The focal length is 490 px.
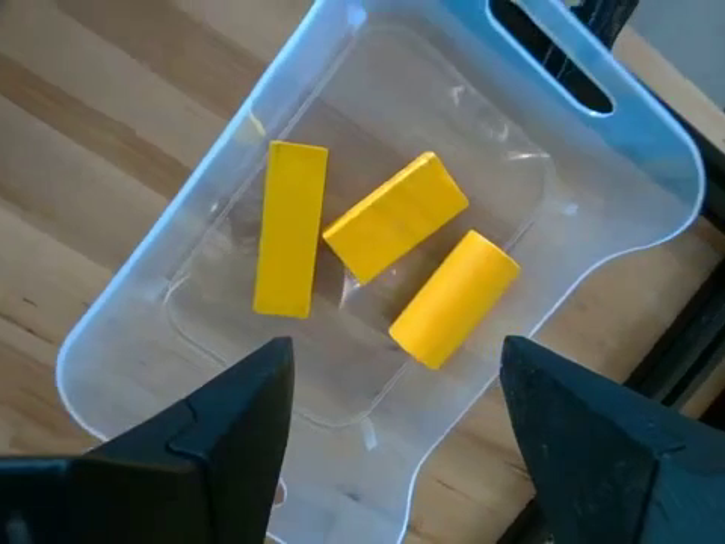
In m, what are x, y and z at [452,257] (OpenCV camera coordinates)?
(0.041, -0.007, 0.222)

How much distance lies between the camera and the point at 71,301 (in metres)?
0.230

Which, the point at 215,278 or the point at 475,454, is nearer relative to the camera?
the point at 215,278

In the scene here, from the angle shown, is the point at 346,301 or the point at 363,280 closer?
the point at 363,280

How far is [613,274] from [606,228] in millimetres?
26

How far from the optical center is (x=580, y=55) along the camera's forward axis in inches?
6.07

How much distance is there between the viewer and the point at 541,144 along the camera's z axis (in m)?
0.233

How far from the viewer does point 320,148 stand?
20.7cm

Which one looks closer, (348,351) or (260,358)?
(260,358)

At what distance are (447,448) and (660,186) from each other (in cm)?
16.7

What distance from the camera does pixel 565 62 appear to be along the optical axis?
17.3 centimetres

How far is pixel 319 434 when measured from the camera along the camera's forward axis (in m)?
0.258

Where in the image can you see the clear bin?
(620, 91)

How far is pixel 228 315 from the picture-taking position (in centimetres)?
23.9

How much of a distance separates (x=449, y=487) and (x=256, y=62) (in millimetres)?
241

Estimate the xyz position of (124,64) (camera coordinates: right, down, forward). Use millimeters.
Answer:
(-103, -90, 209)

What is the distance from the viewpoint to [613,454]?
6.7 cm
